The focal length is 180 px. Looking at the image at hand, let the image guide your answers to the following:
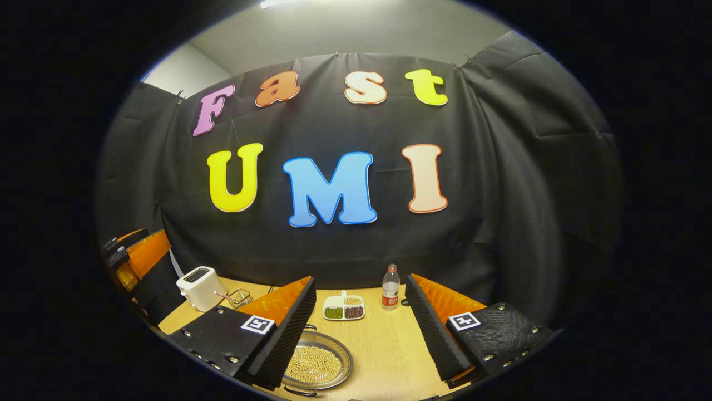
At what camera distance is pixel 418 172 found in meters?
0.677

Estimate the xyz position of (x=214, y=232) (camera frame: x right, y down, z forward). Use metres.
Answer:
(-0.693, 0.153, 0.652)

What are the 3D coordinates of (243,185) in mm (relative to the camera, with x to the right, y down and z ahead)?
(-484, -95, 649)

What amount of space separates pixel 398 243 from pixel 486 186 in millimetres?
500

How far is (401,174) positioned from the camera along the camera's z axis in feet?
2.237

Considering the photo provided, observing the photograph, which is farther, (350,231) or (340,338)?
(350,231)

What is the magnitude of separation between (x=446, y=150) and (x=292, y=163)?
2.145ft

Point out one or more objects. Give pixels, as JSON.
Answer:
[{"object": "pot", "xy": [316, 364]}]

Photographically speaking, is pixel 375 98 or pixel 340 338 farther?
pixel 375 98

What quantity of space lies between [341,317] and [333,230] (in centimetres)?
38.7

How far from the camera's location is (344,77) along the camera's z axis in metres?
0.646

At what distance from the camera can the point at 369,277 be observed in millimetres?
717

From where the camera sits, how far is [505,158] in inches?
22.30

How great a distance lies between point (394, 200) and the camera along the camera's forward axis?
2.263 ft

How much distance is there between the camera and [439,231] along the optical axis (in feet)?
2.276

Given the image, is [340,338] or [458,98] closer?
[340,338]

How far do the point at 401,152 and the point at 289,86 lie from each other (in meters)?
0.656

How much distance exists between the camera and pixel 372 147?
26.56 inches
